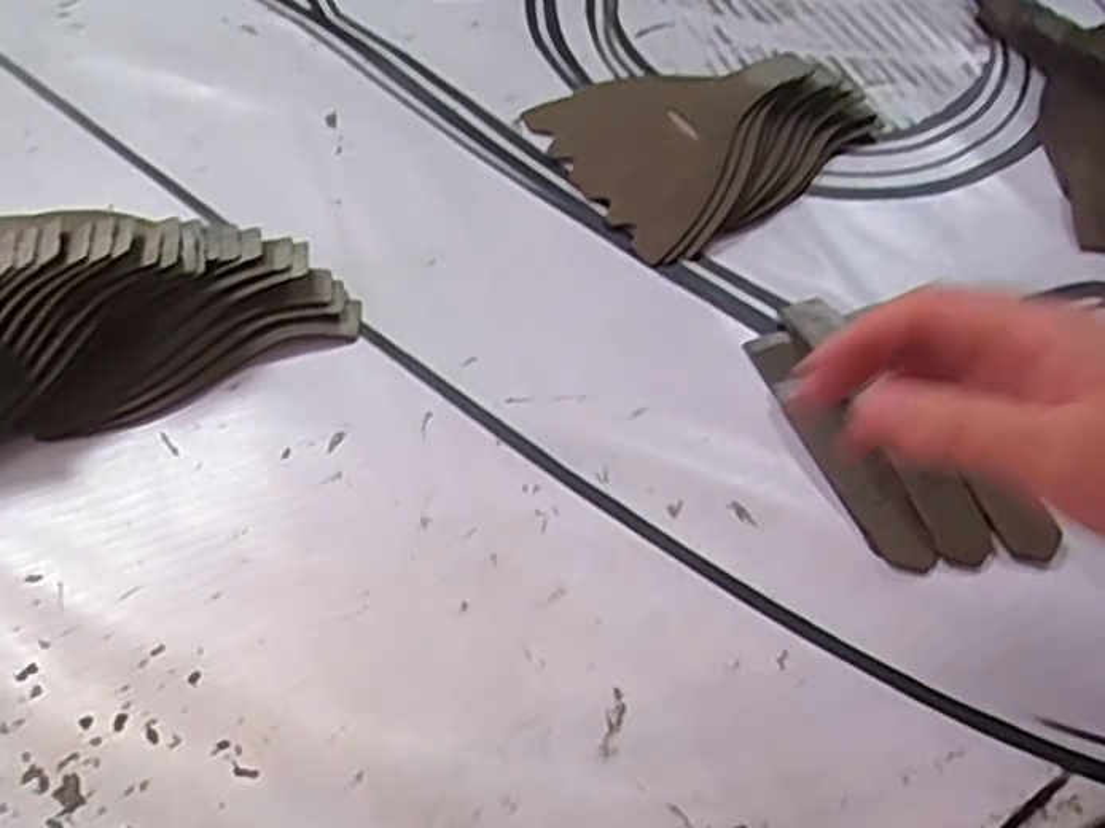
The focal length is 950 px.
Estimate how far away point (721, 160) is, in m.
0.547
